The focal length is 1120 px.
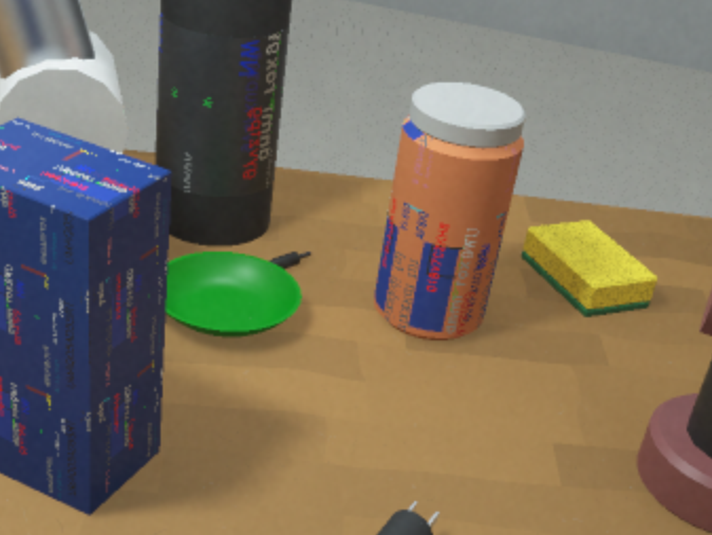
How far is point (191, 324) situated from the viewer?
2.253 ft

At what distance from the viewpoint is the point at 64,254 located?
488mm

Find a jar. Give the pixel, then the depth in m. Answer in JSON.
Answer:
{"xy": [448, 208], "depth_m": 0.689}

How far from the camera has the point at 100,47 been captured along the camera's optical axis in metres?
0.71

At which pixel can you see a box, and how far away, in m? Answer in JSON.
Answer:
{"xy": [51, 307], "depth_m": 0.506}

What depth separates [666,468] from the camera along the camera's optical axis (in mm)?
613

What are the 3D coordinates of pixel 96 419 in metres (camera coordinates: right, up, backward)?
(-0.125, -0.073, -0.532)

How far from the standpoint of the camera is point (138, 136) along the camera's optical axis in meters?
2.49

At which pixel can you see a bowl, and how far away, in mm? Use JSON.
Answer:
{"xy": [229, 292], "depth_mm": 754}

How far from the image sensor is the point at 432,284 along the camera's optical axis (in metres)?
0.72

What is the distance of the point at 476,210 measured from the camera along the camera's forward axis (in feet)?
2.27

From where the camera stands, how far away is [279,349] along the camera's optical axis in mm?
710
